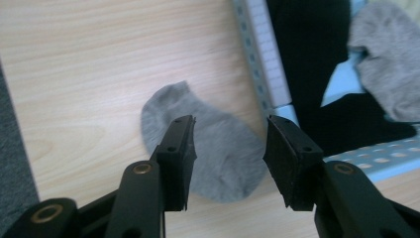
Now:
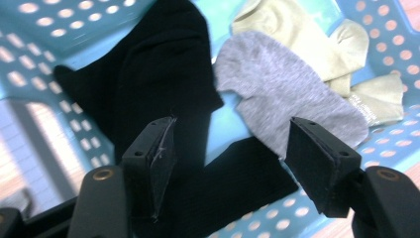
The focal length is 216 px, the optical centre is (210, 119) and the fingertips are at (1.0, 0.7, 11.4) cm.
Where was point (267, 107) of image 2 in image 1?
[388, 69]
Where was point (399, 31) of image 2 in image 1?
out of view
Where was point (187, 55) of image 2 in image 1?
[335, 8]
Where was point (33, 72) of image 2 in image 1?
out of view
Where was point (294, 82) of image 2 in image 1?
[417, 53]
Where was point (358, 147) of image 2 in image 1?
out of view
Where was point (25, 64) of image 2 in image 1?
out of view
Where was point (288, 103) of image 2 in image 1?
[406, 71]
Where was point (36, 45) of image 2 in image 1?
out of view
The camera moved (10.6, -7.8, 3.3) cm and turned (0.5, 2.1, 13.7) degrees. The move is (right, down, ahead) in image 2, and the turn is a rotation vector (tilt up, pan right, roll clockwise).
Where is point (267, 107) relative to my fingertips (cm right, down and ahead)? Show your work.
In image 1: (388, 69)
Lens distortion: small
Without the rotation = (388, 69) rotated by (-0.5, -2.1, -13.7) degrees = (359, 34)
Shift in x = 359 - 267 = 92 px
Pixels from centre = 359 - 210 = 149 px
Depth = (focal length * move right - pixels from centre * move ahead) / shift = (216 * 10.6 - 149 * 3.3) / 92 = (2289.6 - 491.7) / 92 = 1797.9 / 92 = 19.5 cm
Right of the camera = (x - centre x) * depth / focal length = (267 - 210) * 19.5 / 216 = 5.1 cm
Down from the camera = (y - centre y) * depth / focal length = (107 - 119) * 19.5 / 216 = -1.1 cm
Offset = (right, down, depth) - fingertips = (5.1, -1.1, 19.5) - (1.0, 0.7, 11.4) = (4.1, -1.8, 8.1) cm
Between the fingers? no
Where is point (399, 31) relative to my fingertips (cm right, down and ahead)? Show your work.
In image 1: out of view, so can't triangulate
Estimated depth ≈ 18.7 cm
Right of the camera ≈ 16.6 cm
Down from the camera ≈ -7.7 cm
Offset = (right, down, depth) - fingertips = (16.6, -7.7, 18.7) - (1.0, 0.7, 11.4) = (15.6, -8.4, 7.3) cm
Between the fingers? no
